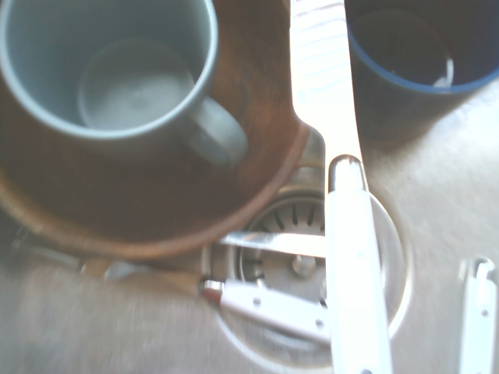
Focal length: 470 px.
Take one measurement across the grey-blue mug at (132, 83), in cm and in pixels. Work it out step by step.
Physical span: about 8.3 cm
Endpoints: (6, 83), (210, 83)
Span in pixels = 210 - 6 = 204 px
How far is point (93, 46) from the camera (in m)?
0.255
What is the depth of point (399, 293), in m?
0.270
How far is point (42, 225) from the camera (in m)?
0.221
